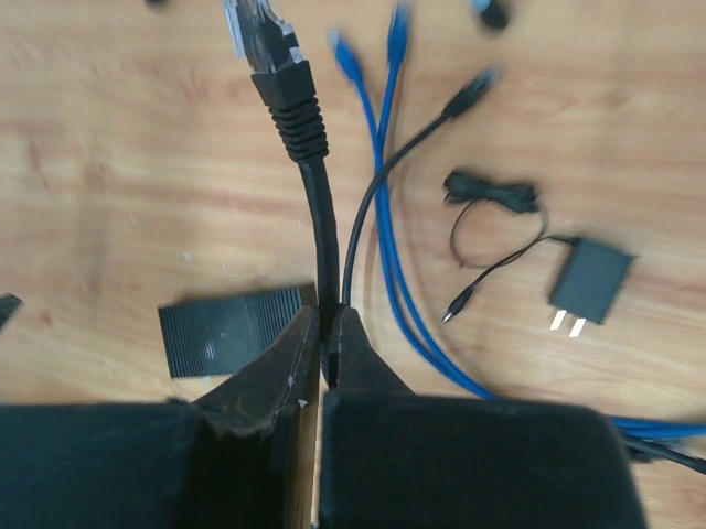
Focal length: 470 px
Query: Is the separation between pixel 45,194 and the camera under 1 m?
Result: yep
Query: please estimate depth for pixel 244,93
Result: about 0.388 m
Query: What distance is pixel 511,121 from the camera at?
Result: about 0.326 m
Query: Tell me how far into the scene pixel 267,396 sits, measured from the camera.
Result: about 0.079 m
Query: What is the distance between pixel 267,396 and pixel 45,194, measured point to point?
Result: about 0.501 m
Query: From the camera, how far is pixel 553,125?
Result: about 0.318 m
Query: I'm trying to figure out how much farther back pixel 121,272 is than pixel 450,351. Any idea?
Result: about 0.093 m
